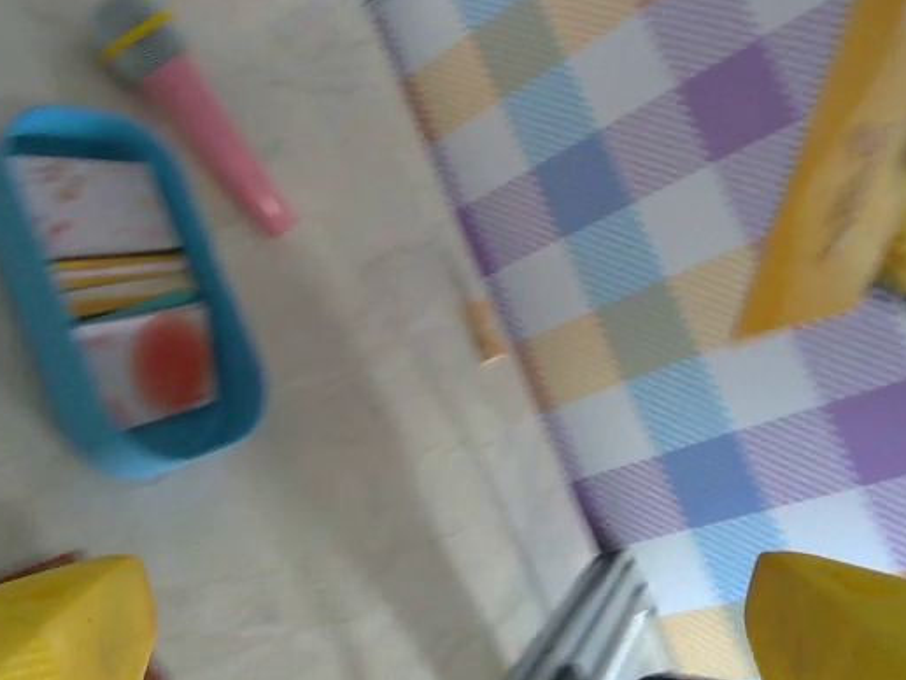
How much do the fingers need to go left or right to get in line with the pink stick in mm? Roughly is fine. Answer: With respect to the gripper tips, the lateral displacement of the pink stick is 158 millimetres left.
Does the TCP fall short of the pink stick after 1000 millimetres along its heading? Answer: no
